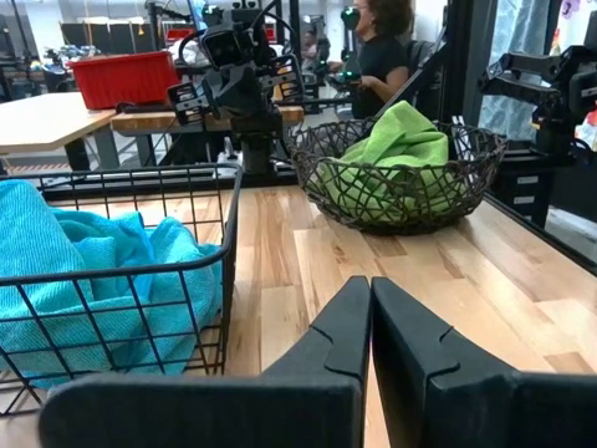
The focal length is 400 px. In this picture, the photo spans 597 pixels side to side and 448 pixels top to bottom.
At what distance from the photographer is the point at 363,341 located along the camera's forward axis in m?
0.069

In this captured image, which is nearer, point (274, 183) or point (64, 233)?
point (64, 233)

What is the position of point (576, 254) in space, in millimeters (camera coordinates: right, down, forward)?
(338, 37, 456)

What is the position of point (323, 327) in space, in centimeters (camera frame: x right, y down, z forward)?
(0.5, 1.9, 7.4)

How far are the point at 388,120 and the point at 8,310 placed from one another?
48.2 cm

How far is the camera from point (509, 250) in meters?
0.480

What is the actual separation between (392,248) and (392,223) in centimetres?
3.5

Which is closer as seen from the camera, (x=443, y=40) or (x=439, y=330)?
(x=439, y=330)

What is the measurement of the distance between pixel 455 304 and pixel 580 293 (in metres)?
0.137

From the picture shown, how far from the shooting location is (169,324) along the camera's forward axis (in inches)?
12.03

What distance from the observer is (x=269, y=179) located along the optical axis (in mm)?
756

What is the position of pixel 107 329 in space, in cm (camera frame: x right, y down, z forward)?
(-12.6, 7.0, 27.8)

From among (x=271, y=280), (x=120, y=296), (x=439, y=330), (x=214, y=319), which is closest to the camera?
(x=439, y=330)

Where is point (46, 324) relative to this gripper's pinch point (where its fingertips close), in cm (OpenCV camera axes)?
(-17.8, 4.3, 15.8)

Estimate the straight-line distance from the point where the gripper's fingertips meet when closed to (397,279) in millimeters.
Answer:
347

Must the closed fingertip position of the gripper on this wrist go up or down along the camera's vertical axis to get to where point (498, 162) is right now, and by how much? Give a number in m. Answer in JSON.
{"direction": "up", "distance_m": 0.101}

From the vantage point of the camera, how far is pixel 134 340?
0.913ft

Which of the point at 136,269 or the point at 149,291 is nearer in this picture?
the point at 136,269

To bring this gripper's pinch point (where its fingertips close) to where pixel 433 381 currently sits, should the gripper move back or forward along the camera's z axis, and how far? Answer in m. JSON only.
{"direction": "back", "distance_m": 0.050}

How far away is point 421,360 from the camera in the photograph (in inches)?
2.47

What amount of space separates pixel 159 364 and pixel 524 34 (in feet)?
9.896

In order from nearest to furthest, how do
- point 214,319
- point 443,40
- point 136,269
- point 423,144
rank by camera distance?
point 136,269 < point 214,319 < point 423,144 < point 443,40

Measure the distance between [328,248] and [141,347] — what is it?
27.2 centimetres

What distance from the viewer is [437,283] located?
0.428 metres

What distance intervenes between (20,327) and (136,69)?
1965 mm

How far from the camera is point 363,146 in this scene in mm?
605

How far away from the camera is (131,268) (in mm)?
235
